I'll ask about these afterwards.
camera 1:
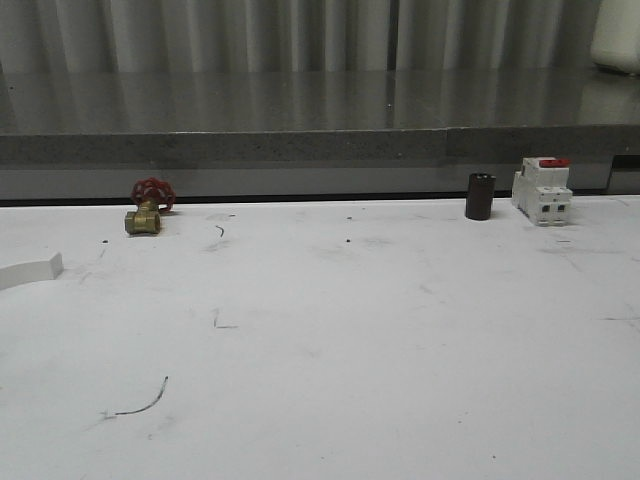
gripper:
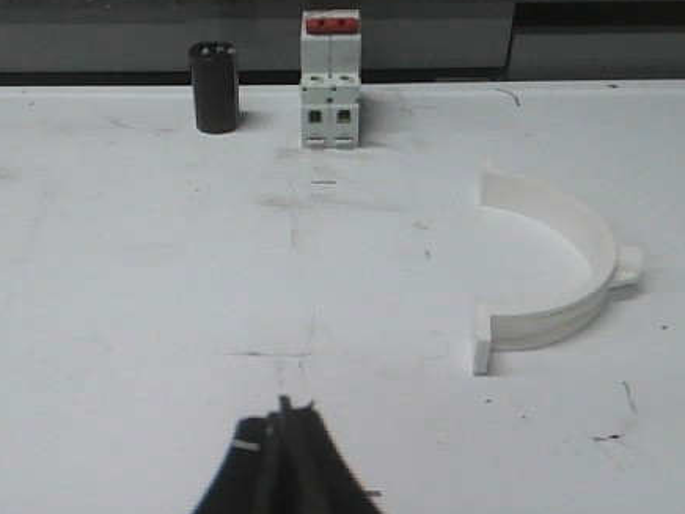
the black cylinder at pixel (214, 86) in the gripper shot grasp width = 3 centimeters
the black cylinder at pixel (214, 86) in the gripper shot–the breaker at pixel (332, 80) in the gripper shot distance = 8 centimeters
